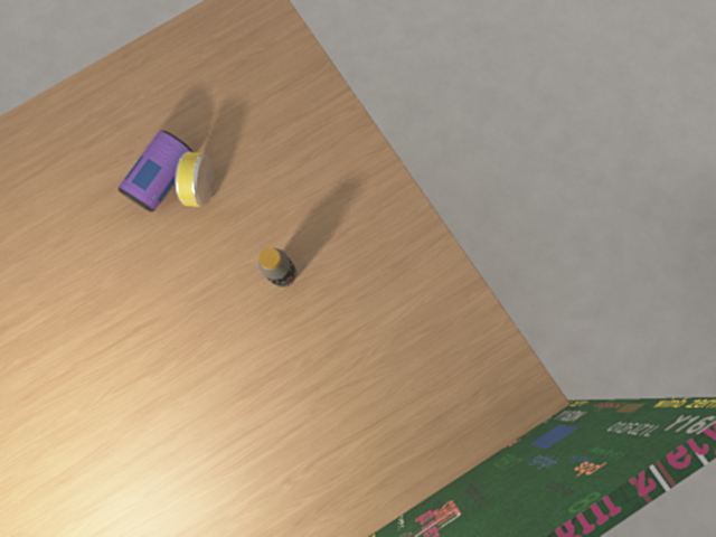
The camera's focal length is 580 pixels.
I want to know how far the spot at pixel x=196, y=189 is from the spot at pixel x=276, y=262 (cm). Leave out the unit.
18.8
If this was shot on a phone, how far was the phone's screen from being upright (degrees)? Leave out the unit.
76
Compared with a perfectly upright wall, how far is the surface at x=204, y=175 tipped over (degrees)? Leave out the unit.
0
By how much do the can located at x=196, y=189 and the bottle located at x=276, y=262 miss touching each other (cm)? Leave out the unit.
14.1
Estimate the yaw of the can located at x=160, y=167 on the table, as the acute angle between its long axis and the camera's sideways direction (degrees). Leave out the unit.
58
